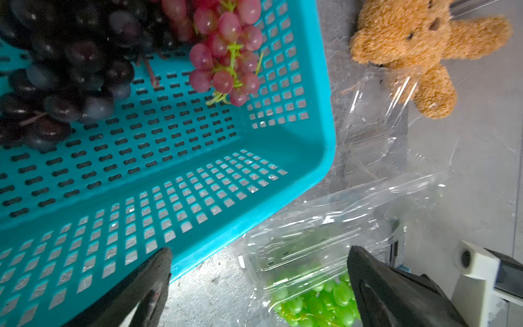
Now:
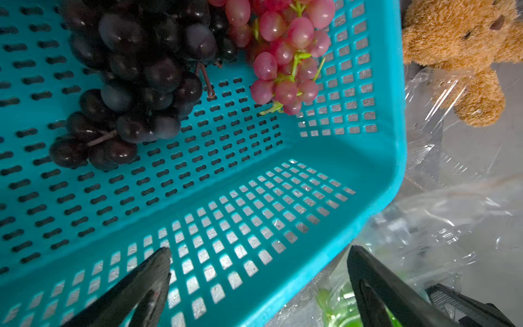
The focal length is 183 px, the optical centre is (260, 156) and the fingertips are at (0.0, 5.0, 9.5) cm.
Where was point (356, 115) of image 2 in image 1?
[292, 104]
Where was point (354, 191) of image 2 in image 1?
[286, 172]
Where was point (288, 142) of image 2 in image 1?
[241, 134]
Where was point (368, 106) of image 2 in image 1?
[300, 95]
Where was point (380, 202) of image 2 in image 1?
[307, 180]
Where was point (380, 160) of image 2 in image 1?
[312, 144]
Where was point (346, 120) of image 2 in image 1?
[285, 110]
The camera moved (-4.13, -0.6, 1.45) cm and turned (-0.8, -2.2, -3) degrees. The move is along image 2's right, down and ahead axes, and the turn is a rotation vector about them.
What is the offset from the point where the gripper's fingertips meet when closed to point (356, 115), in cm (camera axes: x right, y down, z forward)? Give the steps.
Match in image 1: (292, 104)
Lens distortion: small
Corrected for the turn = (292, 104) rotated by (0.8, 2.2, 3) degrees = (302, 103)
Shift in x = 302 - 356 = -54 px
Pixels from centre = 302 - 260 = 42 px
Depth = (focal length * move right - pixels from centre * move ahead) / shift = (183 * (-4.13) - 42 * 1.45) / (-54) = (-755.79 - 60.9) / (-54) = -816.69 / (-54) = 15.1 cm
Right of the camera ≈ 7.9 cm
Down from the camera ≈ -3.2 cm
From the fingertips = (right, down, depth) - fingertips = (7.9, -3.2, 15.1) - (0.0, 5.0, 9.5) = (7.9, -8.2, 5.6) cm
Between the fingers? no
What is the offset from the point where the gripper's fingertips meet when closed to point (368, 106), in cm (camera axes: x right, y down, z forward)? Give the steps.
Match in image 1: (300, 95)
Lens distortion: small
Corrected for the turn = (300, 95) rotated by (0.8, 2.2, 3) degrees = (311, 94)
Shift in x = 311 - 368 = -57 px
Pixels from centre = 311 - 260 = 51 px
Depth = (focal length * move right - pixels from centre * move ahead) / shift = (183 * (-4.13) - 51 * 1.45) / (-57) = (-755.79 - 73.95) / (-57) = -829.74 / (-57) = 14.6 cm
Right of the camera ≈ 8.6 cm
Down from the camera ≈ -3.8 cm
From the fingertips = (right, down, depth) - fingertips = (8.6, -3.8, 14.6) - (0.0, 5.0, 9.5) = (8.6, -8.8, 5.1) cm
Between the fingers? no
